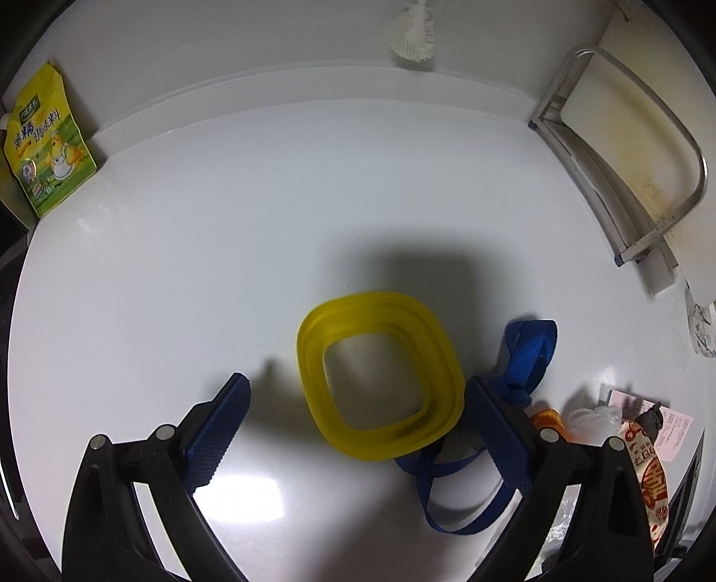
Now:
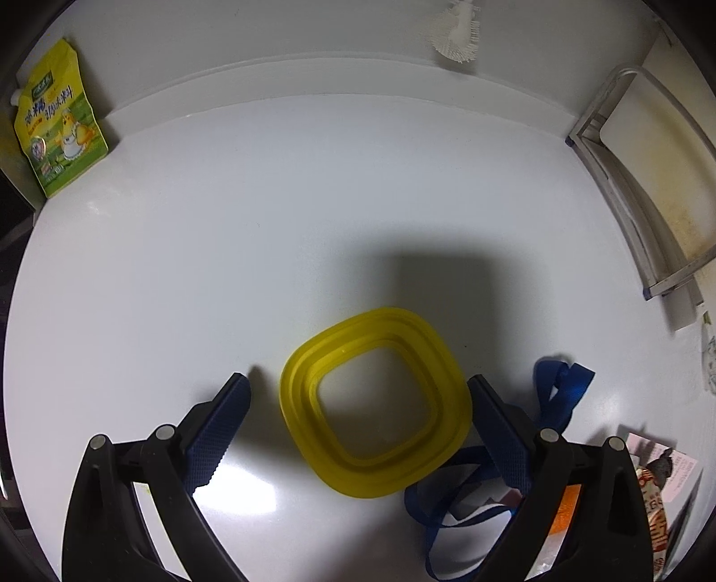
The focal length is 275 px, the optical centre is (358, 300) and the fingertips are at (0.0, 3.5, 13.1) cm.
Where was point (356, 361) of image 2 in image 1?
[352, 340]
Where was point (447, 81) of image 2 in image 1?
[408, 80]
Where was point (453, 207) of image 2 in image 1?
[426, 200]
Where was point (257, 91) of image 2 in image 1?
[236, 104]
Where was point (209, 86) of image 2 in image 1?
[191, 101]
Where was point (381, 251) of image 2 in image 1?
[370, 249]
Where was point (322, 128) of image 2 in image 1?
[300, 136]
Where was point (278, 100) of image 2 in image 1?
[256, 112]
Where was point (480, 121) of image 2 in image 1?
[443, 115]
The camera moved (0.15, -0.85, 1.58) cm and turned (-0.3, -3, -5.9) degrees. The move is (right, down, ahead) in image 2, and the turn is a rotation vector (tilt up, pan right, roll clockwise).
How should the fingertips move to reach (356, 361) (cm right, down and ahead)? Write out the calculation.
Same point in image 1: (352, 340)
Lens distortion: too large to triangulate
Estimated depth ≈ 12.5 cm
Right of the camera = (x - centre x) · depth / focal length = (356 - 358) · 12.5 / 275 = -0.1 cm
Down from the camera = (y - centre y) · depth / focal length = (361 - 300) · 12.5 / 275 = 2.8 cm
Offset = (right, down, depth) - fingertips = (-0.1, 2.8, 12.5) - (0.0, 3.5, 13.1) = (-0.1, -0.7, -0.6) cm
Is that point where the fingertips would close? yes
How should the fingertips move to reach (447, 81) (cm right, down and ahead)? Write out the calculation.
Same point in image 1: (408, 80)
Lens distortion: too large to triangulate
Estimated depth ≈ 19.0 cm
Right of the camera ≈ 8.5 cm
Down from the camera ≈ -20.9 cm
Offset = (right, down, depth) - fingertips = (8.5, -20.9, 19.0) - (0.0, 3.5, 13.1) = (8.5, -24.4, 5.9) cm
Is that point where the fingertips would close? no
